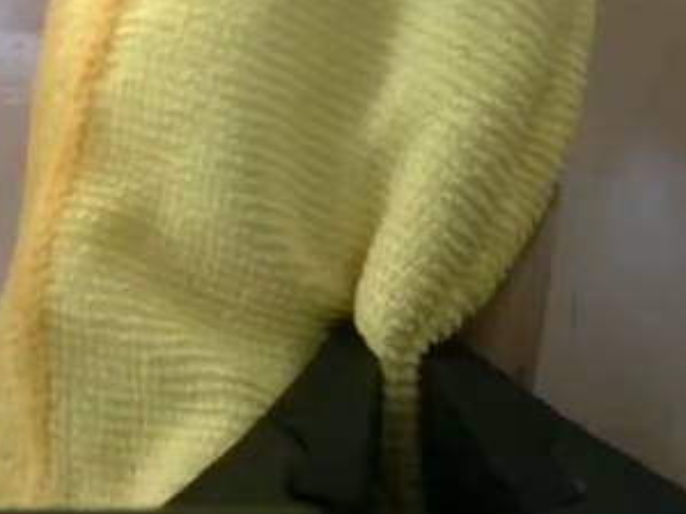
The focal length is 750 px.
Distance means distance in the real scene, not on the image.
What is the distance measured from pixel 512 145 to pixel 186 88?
43 mm

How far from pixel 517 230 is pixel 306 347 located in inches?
1.24

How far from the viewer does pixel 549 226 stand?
0.099m

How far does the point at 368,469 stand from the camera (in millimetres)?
70

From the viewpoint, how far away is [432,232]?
9.0cm

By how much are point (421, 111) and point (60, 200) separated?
5.0 centimetres

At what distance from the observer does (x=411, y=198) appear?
0.302 ft

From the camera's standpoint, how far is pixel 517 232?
9.5 cm

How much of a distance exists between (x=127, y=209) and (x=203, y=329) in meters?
0.019

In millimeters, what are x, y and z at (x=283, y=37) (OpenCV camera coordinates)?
(-8, -29, 97)

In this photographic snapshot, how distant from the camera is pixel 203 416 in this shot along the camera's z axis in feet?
0.320

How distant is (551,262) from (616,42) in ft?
0.101

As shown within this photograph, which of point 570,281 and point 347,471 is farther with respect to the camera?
point 570,281

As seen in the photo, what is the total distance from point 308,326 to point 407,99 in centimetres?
3.3

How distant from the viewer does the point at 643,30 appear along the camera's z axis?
97 millimetres

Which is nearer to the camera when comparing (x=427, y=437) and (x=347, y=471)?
(x=347, y=471)

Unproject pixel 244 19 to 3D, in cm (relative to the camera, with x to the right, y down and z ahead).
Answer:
(-1.3, -3.1, 9.7)

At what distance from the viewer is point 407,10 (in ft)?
0.320

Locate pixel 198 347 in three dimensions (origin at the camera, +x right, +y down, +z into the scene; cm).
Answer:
(-1.9, 1.2, 9.8)

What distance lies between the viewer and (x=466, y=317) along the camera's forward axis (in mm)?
94

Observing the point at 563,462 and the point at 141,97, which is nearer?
the point at 563,462
